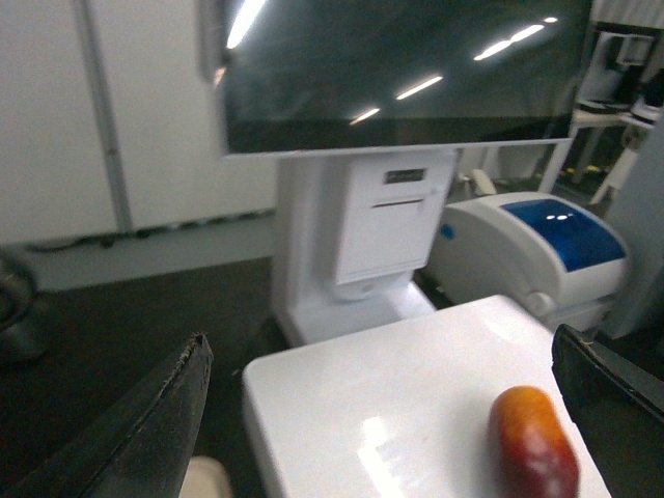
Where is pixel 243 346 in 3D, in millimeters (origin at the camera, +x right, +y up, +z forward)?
(-126, -113, 531)

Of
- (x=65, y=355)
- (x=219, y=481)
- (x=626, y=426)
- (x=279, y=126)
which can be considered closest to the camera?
(x=626, y=426)

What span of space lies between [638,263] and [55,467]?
0.700m

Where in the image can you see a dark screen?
[399,73]

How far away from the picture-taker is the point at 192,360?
9.0cm

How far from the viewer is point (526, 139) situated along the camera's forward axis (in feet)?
1.361

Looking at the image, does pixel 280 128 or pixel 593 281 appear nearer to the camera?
pixel 280 128

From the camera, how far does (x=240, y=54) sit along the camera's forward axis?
0.265 meters

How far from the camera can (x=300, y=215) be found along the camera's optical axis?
444 millimetres

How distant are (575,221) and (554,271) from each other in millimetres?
130

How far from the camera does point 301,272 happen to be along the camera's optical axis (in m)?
0.480

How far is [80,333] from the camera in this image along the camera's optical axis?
517 millimetres

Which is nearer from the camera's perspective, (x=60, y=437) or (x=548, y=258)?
(x=60, y=437)

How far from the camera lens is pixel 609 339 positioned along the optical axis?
0.639 meters

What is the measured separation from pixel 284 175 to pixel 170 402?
1.276 feet

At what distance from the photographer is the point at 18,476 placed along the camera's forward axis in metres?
0.382

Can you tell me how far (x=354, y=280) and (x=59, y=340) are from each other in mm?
368

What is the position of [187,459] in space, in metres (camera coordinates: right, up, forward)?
(-0.033, -0.043, 0.089)
